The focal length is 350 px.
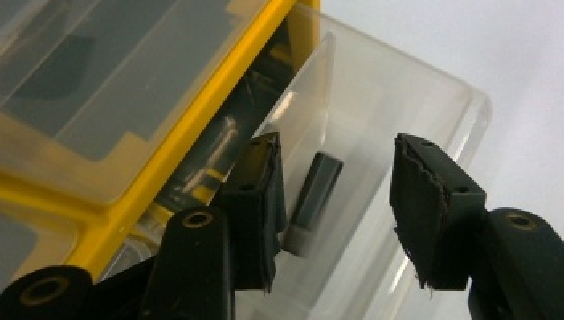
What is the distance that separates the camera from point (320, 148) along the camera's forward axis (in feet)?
0.80

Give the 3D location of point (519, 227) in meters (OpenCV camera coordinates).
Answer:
(0.047, 0.013, 0.065)

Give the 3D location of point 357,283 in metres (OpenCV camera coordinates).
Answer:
(0.047, 0.076, 0.214)

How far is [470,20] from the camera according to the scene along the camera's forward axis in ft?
0.88

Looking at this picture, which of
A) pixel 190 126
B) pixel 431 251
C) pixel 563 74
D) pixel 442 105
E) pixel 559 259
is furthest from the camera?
pixel 563 74

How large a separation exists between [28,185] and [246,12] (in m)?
0.10

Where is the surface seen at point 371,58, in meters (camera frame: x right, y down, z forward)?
(0.043, -0.048, 0.162)

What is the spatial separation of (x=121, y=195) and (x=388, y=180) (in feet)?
0.55

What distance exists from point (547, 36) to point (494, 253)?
0.28 m

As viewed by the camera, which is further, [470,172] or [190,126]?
[470,172]

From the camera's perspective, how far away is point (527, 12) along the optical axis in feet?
0.87

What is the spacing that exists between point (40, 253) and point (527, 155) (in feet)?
0.89

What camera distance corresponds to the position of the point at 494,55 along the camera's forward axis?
0.836 ft

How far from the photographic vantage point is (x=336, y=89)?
0.692 ft

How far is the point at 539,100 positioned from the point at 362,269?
178 mm

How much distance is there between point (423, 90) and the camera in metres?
0.16

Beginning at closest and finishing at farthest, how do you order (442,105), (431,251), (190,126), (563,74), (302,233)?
(431,251), (190,126), (442,105), (302,233), (563,74)

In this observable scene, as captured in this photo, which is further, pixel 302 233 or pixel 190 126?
pixel 302 233

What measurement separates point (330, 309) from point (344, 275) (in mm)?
22

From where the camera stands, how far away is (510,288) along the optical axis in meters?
0.06

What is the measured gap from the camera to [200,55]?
134mm

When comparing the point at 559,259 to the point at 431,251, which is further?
the point at 431,251

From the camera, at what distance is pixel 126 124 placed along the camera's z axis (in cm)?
12.9
